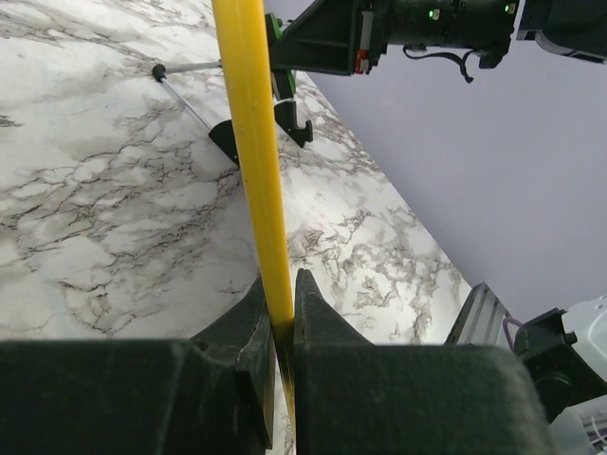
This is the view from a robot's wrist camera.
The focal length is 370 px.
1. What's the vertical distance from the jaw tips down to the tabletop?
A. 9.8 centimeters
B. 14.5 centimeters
B
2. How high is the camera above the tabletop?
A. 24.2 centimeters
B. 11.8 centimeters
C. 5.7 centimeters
A
